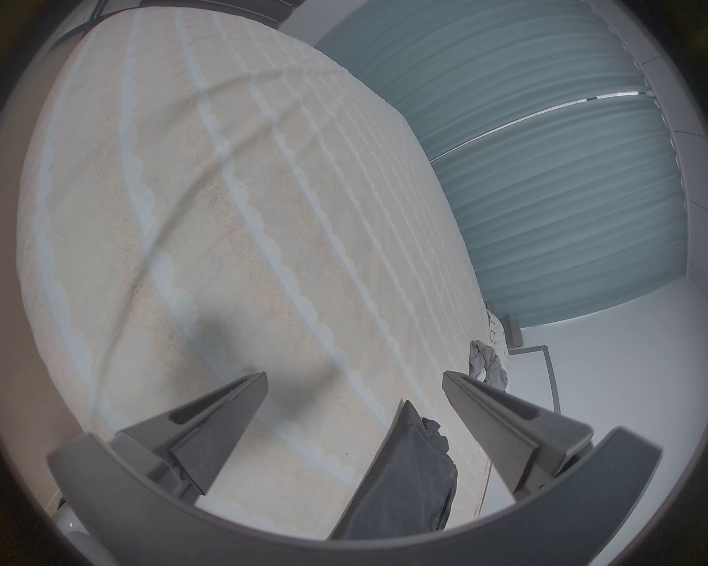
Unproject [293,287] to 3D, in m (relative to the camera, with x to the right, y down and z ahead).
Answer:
(-0.048, 0.004, 0.153)

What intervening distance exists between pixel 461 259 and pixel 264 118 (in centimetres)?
92.4

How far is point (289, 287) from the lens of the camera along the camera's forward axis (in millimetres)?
150

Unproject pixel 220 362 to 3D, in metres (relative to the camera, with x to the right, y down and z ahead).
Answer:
(-0.082, 0.049, 0.099)

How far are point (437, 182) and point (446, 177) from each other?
15.67 inches

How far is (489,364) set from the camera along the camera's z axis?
55.2cm

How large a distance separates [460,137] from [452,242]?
1006 millimetres

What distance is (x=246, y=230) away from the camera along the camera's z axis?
13.2 cm

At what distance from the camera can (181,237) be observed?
0.313ft

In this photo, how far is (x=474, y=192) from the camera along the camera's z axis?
1.21 m

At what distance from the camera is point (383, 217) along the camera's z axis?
301 millimetres

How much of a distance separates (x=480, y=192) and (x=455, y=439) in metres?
1.52

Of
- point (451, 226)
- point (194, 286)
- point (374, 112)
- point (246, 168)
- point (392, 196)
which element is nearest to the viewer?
point (194, 286)

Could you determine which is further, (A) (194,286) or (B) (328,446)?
(B) (328,446)

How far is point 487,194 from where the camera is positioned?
116.4 cm

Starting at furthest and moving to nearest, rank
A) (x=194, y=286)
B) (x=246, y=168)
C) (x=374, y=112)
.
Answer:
(x=374, y=112)
(x=246, y=168)
(x=194, y=286)

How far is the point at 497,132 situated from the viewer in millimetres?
907

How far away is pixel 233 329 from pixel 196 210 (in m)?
0.09

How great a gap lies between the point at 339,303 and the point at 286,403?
0.331ft

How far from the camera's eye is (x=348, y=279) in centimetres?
20.5

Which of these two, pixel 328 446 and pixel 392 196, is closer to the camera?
pixel 328 446

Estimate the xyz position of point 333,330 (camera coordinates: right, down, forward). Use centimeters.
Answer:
(-1.8, 4.4, 17.3)
